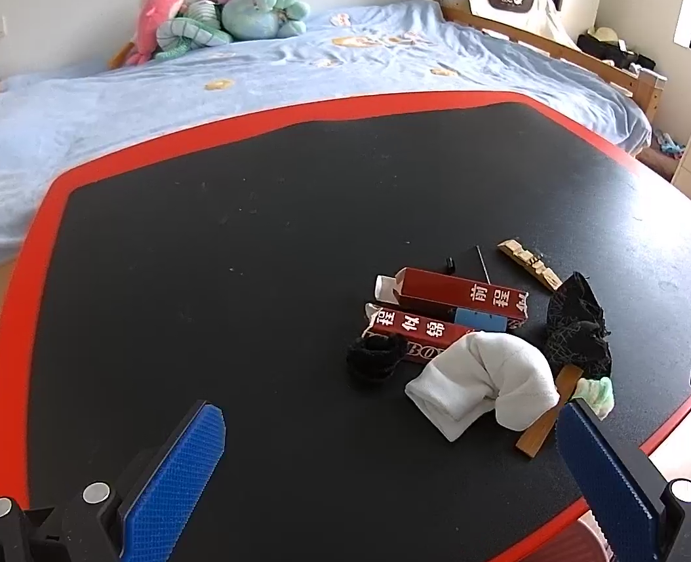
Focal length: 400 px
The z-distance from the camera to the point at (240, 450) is 185 mm.
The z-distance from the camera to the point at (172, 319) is 246 mm.
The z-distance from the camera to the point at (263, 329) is 240 mm.
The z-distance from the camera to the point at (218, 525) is 157 mm.
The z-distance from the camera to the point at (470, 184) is 358 mm.
